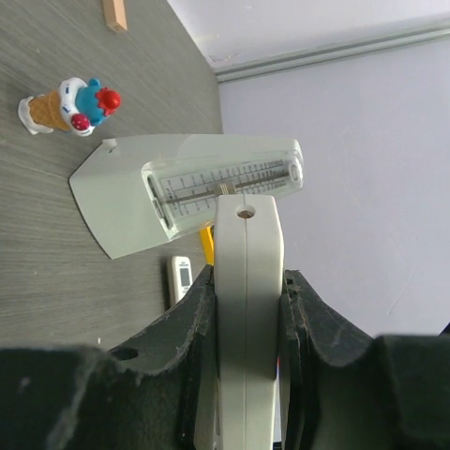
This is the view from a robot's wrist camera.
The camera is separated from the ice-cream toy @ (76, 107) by 29.2 centimeters.
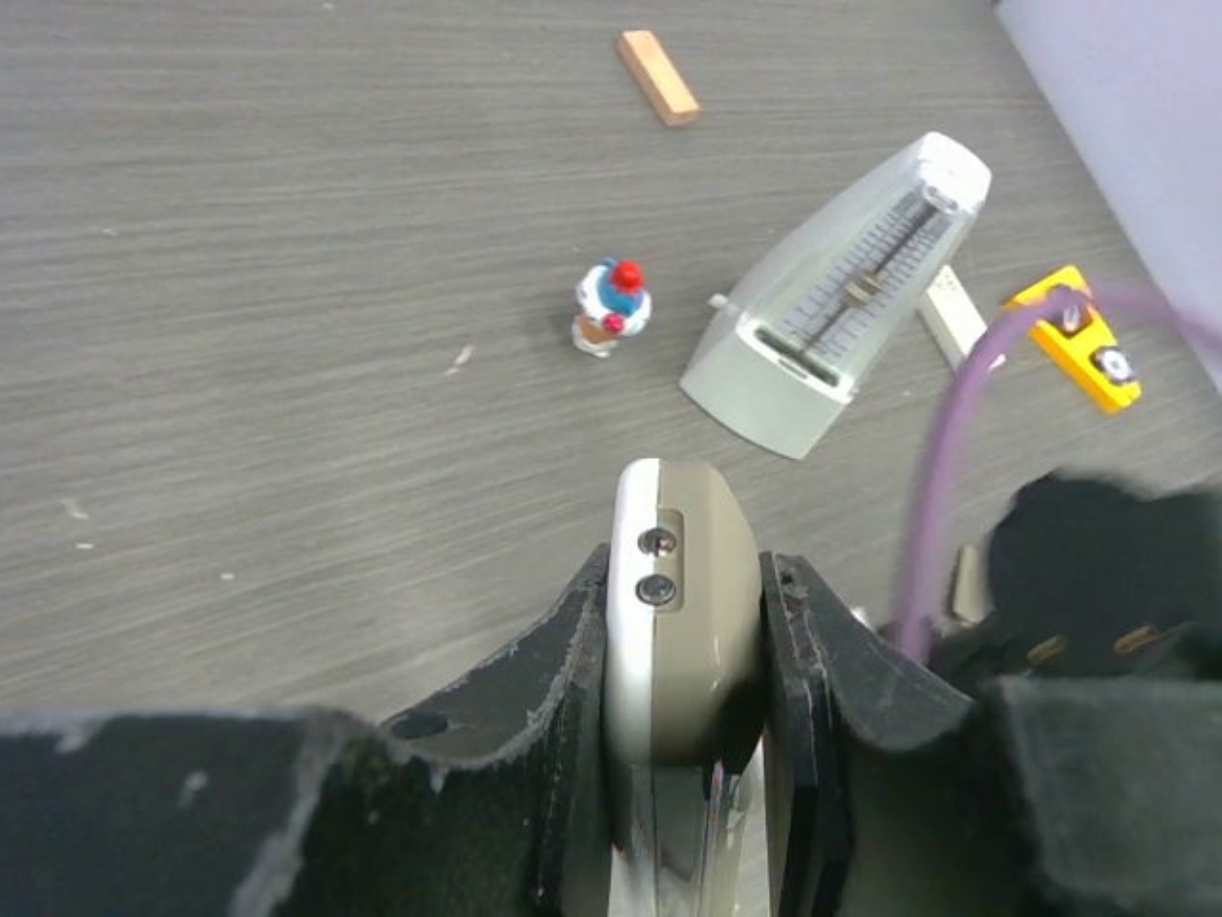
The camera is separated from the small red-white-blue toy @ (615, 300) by 44.4 centimeters.
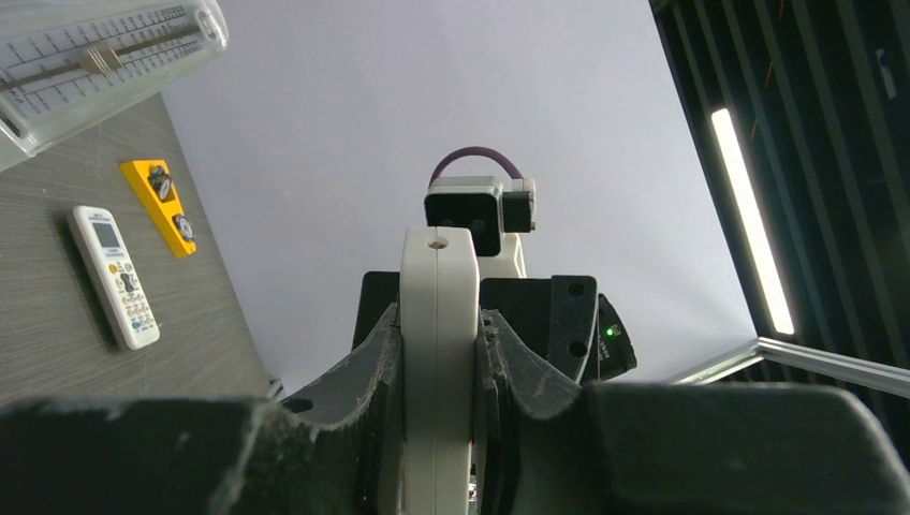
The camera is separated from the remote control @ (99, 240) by 39.5 centimeters.
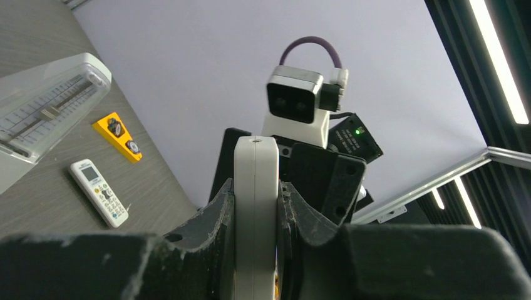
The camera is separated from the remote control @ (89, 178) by 46.3 centimeters.
